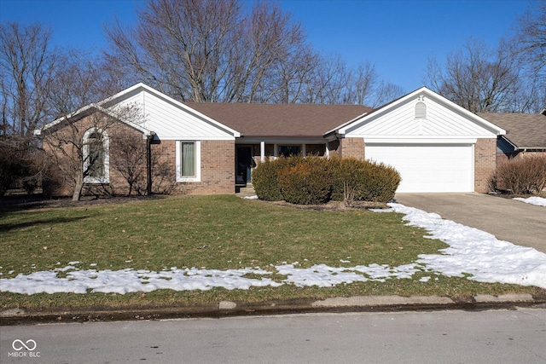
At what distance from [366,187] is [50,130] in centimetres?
1159

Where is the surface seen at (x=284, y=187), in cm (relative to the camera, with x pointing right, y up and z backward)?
(41, -21, -1587)

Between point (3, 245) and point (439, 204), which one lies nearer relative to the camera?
point (3, 245)

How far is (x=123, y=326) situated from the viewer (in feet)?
18.1

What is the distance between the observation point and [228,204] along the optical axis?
52.1 ft

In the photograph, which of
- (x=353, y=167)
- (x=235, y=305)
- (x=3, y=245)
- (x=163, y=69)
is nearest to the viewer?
(x=235, y=305)

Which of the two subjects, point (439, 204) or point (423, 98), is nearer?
point (439, 204)

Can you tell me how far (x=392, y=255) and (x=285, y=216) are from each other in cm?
489

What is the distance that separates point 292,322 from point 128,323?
2035 millimetres

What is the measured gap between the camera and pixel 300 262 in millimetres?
8109

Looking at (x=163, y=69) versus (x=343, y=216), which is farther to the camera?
(x=163, y=69)

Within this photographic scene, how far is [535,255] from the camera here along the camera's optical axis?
27.3 ft

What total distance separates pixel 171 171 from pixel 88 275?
12.9 meters

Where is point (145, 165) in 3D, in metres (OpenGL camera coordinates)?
(-5.43, 0.69, -19.20)

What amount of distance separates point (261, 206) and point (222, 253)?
6581mm

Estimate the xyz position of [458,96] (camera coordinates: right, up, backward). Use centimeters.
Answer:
(1830, 841, -4447)

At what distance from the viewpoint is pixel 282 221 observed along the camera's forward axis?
12.3m

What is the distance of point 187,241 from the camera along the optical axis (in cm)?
980

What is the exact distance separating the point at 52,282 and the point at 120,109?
39.5ft

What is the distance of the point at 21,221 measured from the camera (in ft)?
41.3

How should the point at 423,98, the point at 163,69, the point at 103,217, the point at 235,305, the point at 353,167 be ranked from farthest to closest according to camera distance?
the point at 163,69
the point at 423,98
the point at 353,167
the point at 103,217
the point at 235,305

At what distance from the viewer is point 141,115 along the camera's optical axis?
1930cm

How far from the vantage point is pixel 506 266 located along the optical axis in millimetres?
7746
